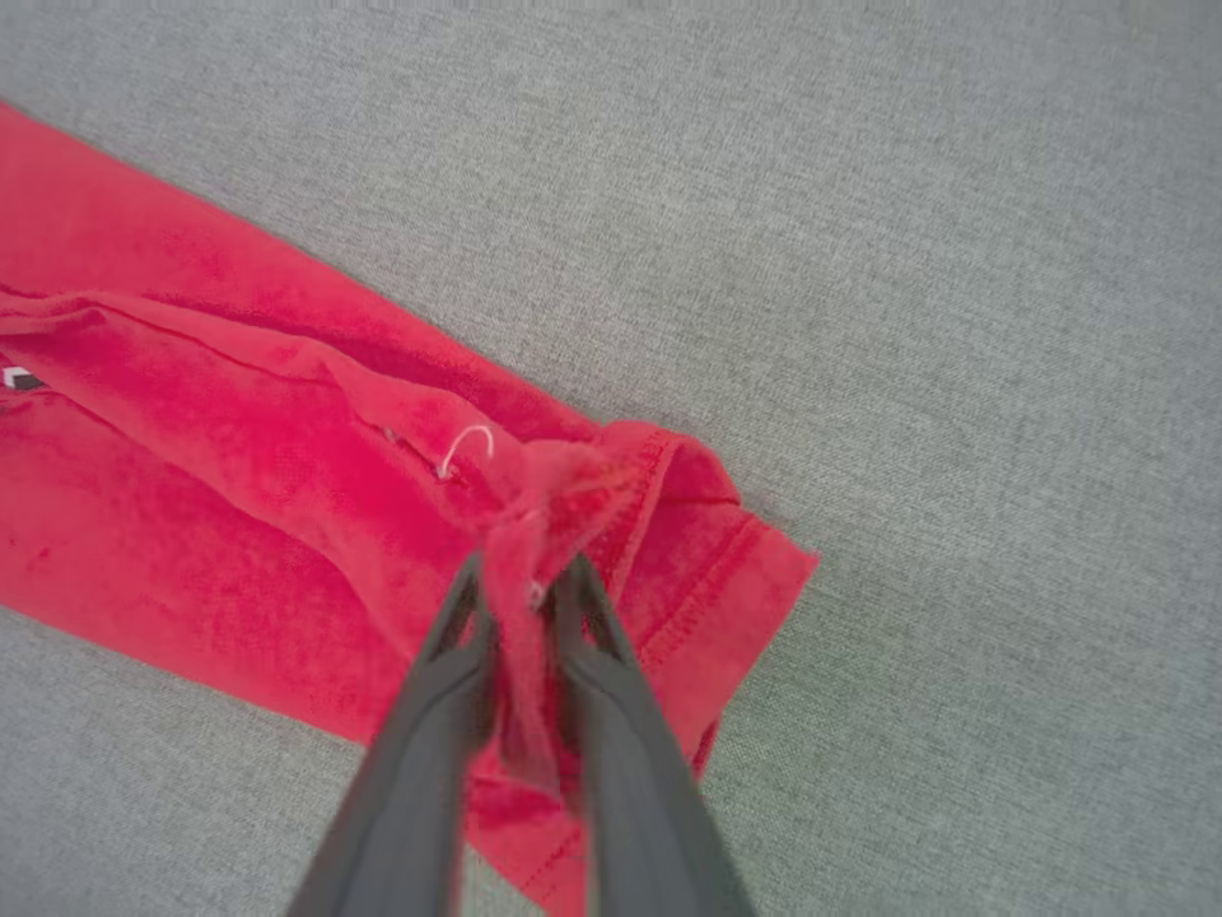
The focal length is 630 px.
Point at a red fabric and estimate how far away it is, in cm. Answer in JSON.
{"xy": [194, 501], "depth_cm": 16.7}
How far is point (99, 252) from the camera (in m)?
0.181
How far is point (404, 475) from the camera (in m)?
0.155
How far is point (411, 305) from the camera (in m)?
0.181
